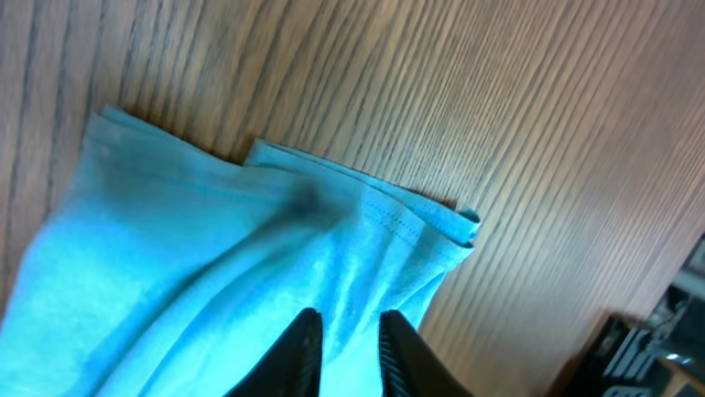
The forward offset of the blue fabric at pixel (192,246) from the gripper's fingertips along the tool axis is 0.07 metres.
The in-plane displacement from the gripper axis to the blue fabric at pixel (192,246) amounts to 0.08 metres to the left and 0.02 metres down.
